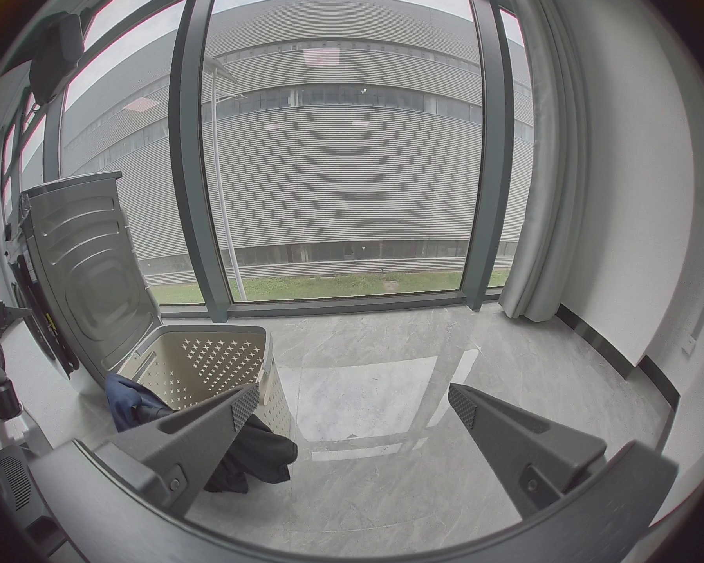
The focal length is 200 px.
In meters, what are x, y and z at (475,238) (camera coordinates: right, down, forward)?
(0.709, -0.249, 1.060)

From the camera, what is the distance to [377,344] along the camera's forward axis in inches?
35.58

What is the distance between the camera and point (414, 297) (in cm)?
117.8

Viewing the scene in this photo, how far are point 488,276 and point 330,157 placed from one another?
103.7 centimetres

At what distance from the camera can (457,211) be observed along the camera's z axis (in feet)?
3.357

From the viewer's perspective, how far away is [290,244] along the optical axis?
3.311ft

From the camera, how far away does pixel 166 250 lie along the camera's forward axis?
0.898 meters

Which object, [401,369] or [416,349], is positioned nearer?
[401,369]

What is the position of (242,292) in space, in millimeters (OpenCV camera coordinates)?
(-628, 63, 1090)

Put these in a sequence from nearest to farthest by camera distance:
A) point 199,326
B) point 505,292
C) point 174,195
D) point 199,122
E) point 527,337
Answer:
point 199,326
point 199,122
point 174,195
point 527,337
point 505,292

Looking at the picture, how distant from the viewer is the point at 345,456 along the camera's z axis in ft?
1.543

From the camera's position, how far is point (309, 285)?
44.19 inches

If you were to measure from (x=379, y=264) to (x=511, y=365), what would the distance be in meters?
0.821

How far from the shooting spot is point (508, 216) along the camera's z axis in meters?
0.990

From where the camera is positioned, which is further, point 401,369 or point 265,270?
point 265,270

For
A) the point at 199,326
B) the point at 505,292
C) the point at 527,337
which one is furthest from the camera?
the point at 505,292

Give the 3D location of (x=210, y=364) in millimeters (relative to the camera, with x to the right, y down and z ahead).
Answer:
(-426, 249, 512)

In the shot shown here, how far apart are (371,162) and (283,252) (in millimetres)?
620

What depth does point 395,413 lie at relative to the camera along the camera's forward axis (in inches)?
23.45

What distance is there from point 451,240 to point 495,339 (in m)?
0.591

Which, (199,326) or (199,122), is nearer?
(199,326)

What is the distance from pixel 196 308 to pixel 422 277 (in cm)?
138.3

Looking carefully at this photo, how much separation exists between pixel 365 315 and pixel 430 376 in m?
0.485
